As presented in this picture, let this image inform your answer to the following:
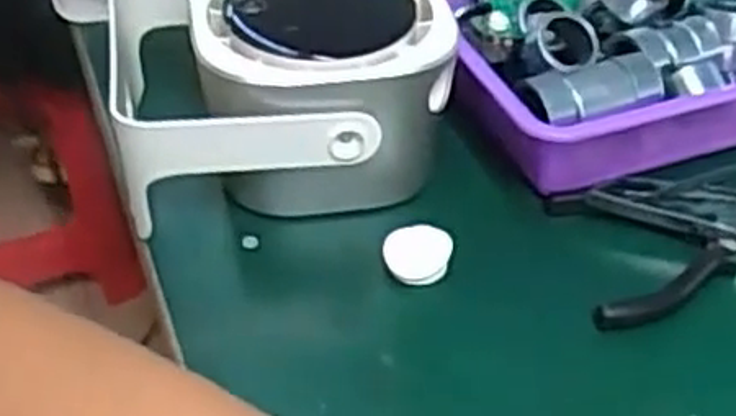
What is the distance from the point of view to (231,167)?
1.863 feet

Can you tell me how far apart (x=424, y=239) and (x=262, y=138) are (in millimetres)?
104

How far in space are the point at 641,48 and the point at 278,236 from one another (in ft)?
0.77

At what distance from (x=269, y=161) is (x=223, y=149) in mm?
25

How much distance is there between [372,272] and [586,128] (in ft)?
0.47

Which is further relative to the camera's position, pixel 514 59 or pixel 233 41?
pixel 514 59

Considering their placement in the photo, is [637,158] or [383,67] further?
[637,158]

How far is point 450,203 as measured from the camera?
0.63 meters

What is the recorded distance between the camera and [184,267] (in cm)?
61.9

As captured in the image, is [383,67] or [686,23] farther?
[686,23]

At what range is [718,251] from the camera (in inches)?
23.56

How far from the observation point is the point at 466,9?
0.70 metres

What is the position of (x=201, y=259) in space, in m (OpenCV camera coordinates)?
(-0.094, 0.029, 0.623)

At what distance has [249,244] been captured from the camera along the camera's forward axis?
1.991ft

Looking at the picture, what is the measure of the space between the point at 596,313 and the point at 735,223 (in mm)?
115

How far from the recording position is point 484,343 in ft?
1.91

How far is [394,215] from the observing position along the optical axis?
62.4cm

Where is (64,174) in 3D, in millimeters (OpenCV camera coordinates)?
(-439, -49, 1599)

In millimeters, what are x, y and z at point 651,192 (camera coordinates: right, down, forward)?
(164, -9, 629)

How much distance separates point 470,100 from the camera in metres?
0.66

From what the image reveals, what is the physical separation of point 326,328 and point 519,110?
16.3 cm
